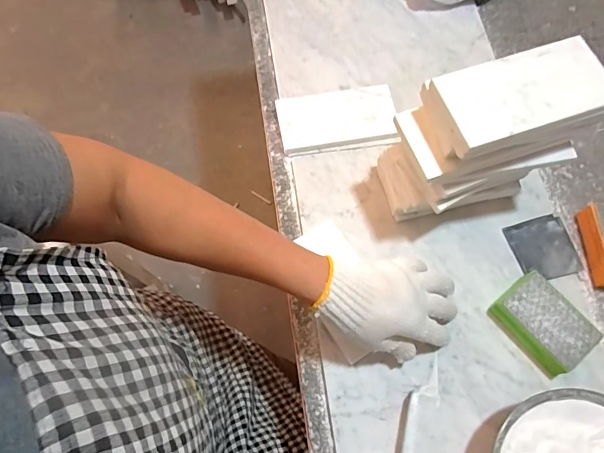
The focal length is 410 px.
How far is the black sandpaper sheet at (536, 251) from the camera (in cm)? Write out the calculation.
Edges: (528, 220), (556, 277)
Real size: about 7.5 cm
Size in the image = sqrt((556 - 528)^2 + (277 - 220)^2) = 64 px
Depth = focal length * real size / size in the image = 410 * 7.5 / 64 = 48.0 cm
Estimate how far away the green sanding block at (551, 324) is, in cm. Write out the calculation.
Edges: (508, 288), (581, 361)
Real size: about 11.1 cm
Size in the image = sqrt((581 - 508)^2 + (361 - 288)^2) = 103 px
Depth = focal length * real size / size in the image = 410 * 11.1 / 103 = 44.2 cm
